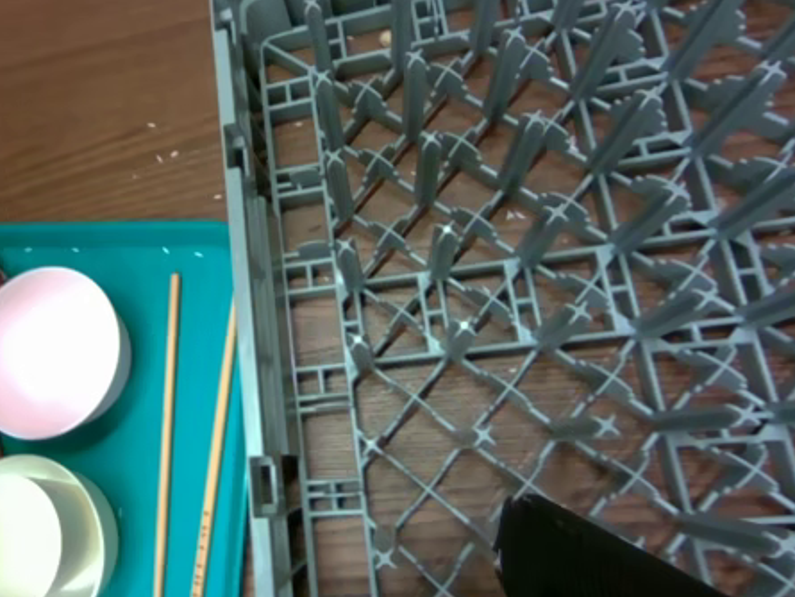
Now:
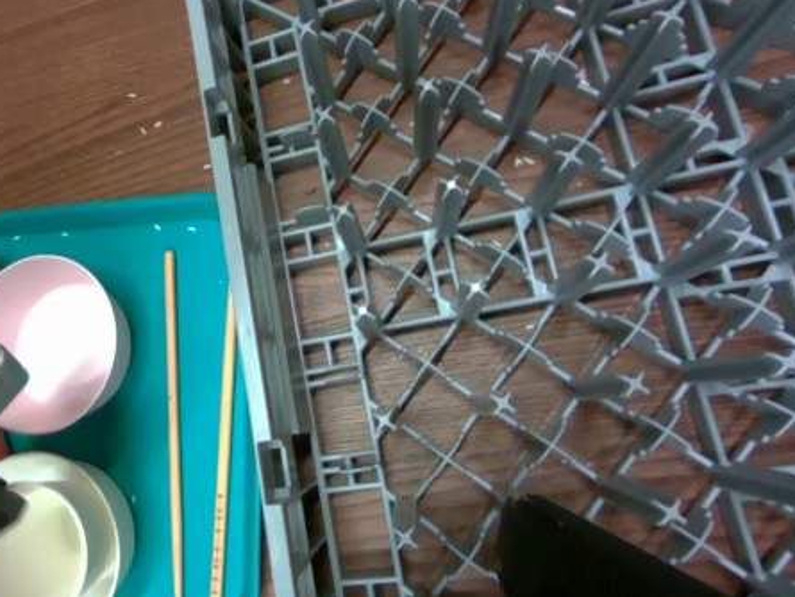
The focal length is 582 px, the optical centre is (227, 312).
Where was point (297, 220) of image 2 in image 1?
[300, 253]
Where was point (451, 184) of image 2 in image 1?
[446, 229]
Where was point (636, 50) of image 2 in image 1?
[620, 123]
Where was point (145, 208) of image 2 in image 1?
[156, 230]
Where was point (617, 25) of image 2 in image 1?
[605, 99]
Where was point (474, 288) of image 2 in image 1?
[463, 326]
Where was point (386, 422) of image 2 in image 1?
[373, 446]
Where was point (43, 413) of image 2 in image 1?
[39, 418]
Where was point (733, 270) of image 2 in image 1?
[702, 330]
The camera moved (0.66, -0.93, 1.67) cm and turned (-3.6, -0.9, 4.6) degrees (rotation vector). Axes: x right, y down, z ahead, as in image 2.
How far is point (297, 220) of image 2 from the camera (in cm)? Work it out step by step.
In image 1: (300, 253)
Lens distortion: small
Without the rotation = (300, 253) rotated by (3.6, 0.9, -4.6) degrees = (303, 210)
Disparity in y = 210 − 220 = -10 px
Pixels from centre = 210 − 312 = -102 px
Depth = (focal length × move down − pixels from centre × move ahead) ÷ disparity = (582 × (-0.93) − (-102) × 1.67) ÷ (-10) = (-541.26 − (-170.34)) ÷ (-10) = -370.92 ÷ (-10) = 37.1 cm
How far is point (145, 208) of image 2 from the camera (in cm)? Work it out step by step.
In image 1: (156, 230)
Lens distortion: small
Without the rotation = (156, 230) rotated by (3.6, 0.9, -4.6) degrees = (157, 198)
Disparity in x = 157 − 145 = 12 px
Pixels from centre = 157 − 227 = -70 px
Depth = (focal length × move right − pixels from centre × move ahead) ÷ disparity = (582 × 0.66 − (-70) × 1.67) ÷ 12 = (384.12 − (-116.9)) ÷ 12 = 501.02 ÷ 12 = 41.8 cm
